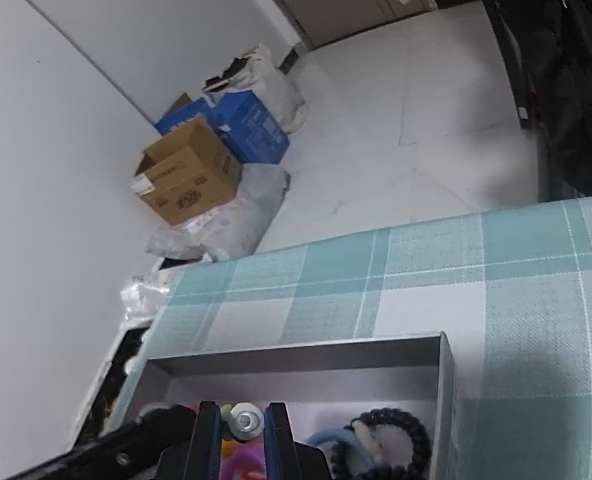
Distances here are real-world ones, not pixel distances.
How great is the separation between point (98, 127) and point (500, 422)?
1265 mm

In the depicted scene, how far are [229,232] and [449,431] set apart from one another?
96.4cm

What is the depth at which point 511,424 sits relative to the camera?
0.15 meters

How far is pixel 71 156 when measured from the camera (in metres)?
1.00

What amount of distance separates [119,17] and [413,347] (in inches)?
62.08

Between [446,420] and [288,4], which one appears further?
[288,4]

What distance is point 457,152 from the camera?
974 mm

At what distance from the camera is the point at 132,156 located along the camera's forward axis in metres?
1.19

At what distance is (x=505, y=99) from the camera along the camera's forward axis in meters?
1.03

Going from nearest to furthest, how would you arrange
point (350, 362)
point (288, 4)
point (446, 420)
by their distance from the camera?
1. point (446, 420)
2. point (350, 362)
3. point (288, 4)

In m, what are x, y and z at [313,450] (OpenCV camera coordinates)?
(0.006, 0.052, 0.087)

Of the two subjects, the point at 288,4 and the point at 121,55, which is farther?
the point at 288,4

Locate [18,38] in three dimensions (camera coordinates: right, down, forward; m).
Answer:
(-0.806, -0.685, 0.864)

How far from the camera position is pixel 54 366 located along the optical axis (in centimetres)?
85.3

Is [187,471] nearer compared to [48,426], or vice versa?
[187,471]

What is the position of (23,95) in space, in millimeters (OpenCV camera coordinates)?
(-761, -470, 881)

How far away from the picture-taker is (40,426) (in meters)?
0.78

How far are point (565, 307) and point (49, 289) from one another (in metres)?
1.08

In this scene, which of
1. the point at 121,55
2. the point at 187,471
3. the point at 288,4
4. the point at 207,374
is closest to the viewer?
the point at 187,471

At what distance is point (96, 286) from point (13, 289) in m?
0.26

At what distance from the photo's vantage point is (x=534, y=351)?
6.64 inches

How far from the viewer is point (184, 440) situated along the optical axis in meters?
0.13

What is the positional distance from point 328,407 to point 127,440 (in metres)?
0.12
